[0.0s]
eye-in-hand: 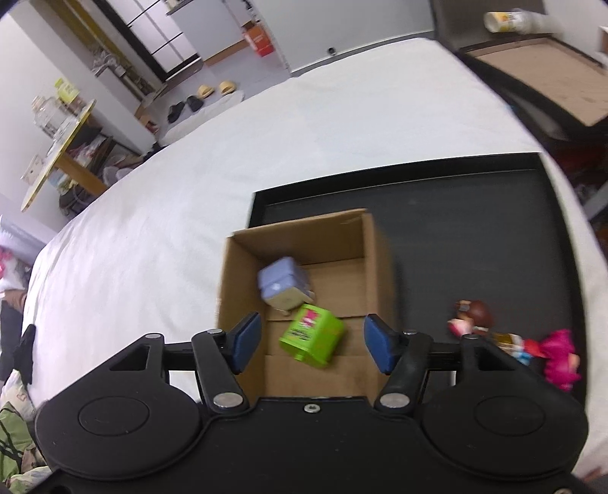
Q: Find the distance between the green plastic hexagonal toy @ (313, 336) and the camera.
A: Roughly 26.5 cm
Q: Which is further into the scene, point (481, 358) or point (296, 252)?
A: Point (296, 252)
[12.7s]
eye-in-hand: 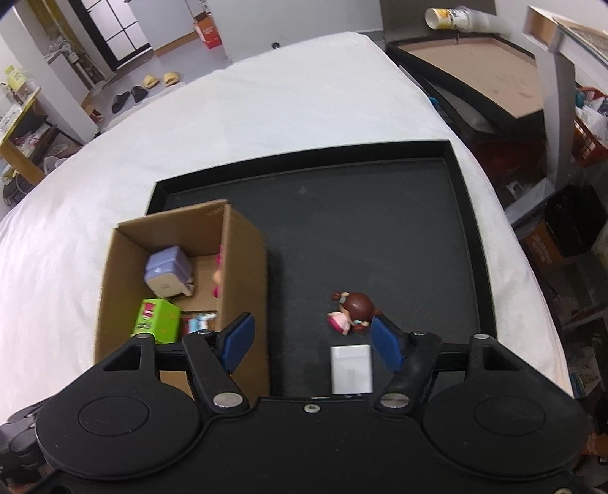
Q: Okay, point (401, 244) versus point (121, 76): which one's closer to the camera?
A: Point (401, 244)
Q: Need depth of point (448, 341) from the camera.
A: Roughly 25.2 cm
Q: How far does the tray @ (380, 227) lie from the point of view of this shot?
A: Roughly 31.0 cm
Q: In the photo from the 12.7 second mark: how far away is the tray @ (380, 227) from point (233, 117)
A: Roughly 34.2 cm
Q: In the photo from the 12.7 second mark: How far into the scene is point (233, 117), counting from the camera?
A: Roughly 45.7 cm
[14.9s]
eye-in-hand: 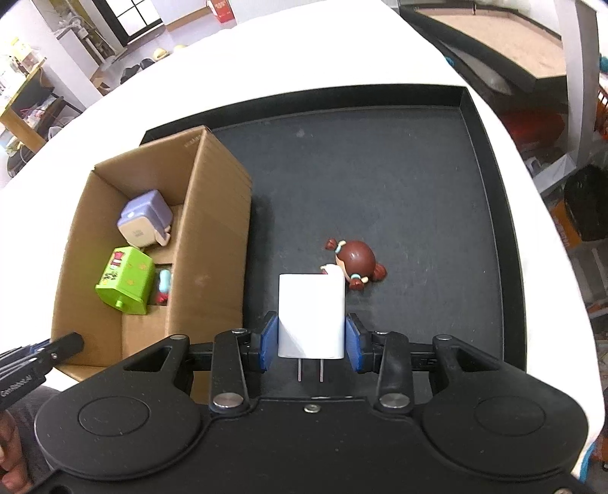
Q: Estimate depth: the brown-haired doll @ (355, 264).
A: Roughly 20.9 cm
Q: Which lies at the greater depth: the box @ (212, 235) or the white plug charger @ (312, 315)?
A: The box
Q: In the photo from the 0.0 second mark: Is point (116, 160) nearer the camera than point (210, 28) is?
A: Yes
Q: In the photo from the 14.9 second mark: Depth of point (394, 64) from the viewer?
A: Roughly 32.4 cm
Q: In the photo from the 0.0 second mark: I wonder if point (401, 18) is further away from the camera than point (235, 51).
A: No
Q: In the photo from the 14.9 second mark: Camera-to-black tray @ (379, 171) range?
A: Roughly 25.9 cm
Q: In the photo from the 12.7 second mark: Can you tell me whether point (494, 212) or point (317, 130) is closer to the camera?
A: Point (494, 212)
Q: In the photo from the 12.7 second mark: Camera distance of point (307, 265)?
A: Roughly 30.9 cm
